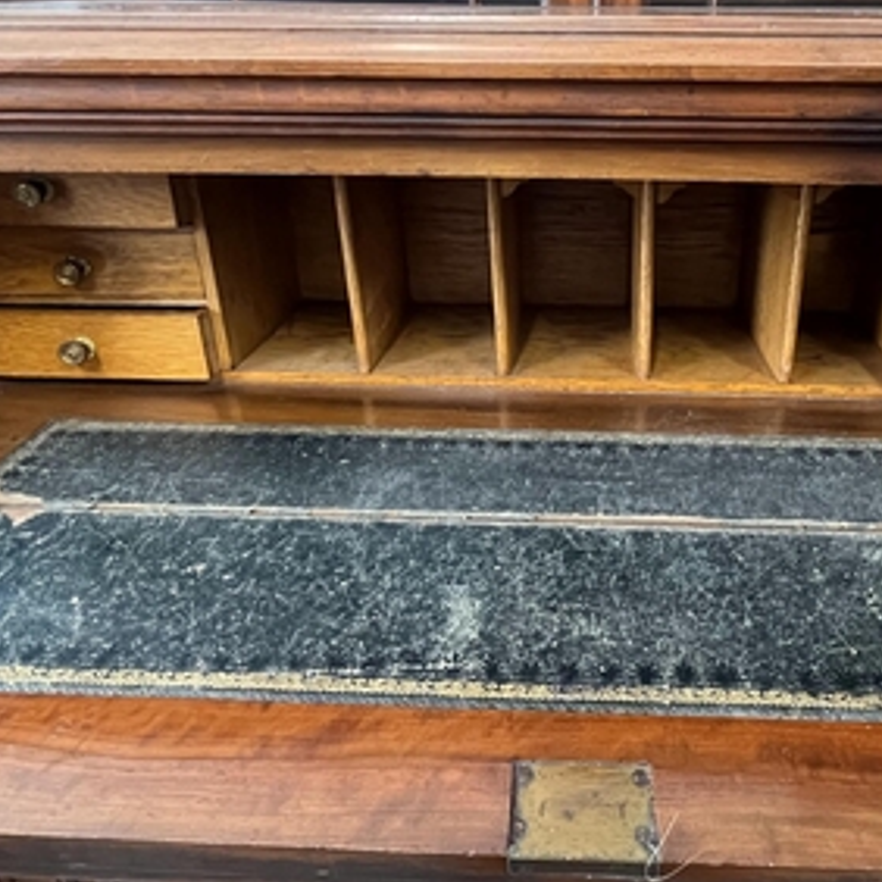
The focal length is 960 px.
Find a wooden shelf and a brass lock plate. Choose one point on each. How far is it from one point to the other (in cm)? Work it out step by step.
Wooden shelf: pixel (570, 358), depth ~ 79.6 cm
Brass lock plate: pixel (583, 817), depth ~ 46.1 cm
Difference across the image ~ 21.9 cm
Depth difference = 79.6 - 46.1 = 33.5 cm
Distance = sqrt(difference across the image**2 + depth difference**2) = sqrt(21.9**2 + 33.5**2) = 40.0 cm
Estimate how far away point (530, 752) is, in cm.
48.8
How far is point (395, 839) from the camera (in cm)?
45.4
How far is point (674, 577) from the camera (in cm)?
58.3
